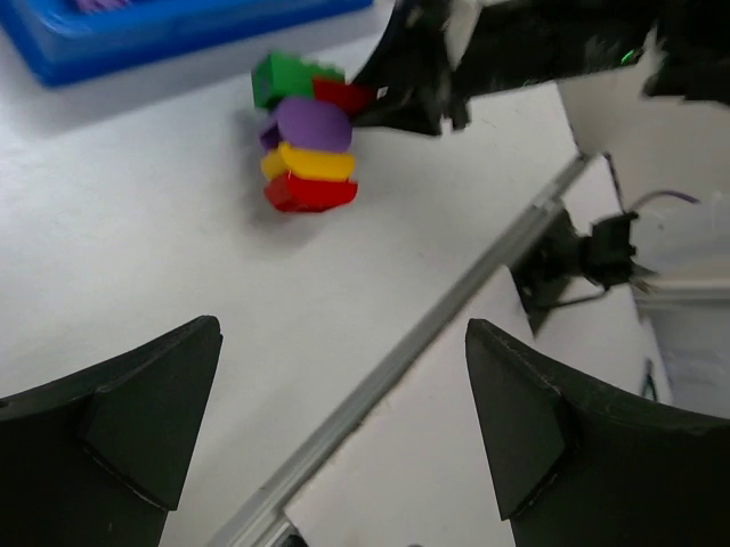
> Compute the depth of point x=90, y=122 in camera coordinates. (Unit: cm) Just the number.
30.1
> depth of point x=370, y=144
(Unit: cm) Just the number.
46.2
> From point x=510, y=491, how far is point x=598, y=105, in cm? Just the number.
87.3
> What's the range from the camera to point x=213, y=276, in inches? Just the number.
13.8
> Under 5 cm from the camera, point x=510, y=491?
No
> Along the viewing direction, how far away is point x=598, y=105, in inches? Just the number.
31.3
